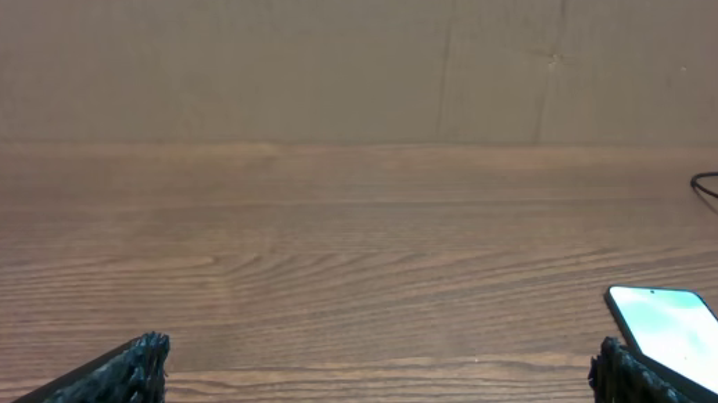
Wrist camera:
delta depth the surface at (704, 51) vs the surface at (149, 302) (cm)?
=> 23.6 cm
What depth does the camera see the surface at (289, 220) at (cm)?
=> 44.6 cm
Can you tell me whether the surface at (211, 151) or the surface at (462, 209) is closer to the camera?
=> the surface at (462, 209)
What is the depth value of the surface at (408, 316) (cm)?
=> 33.6 cm
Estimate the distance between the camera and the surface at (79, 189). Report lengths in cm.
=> 49.1 cm
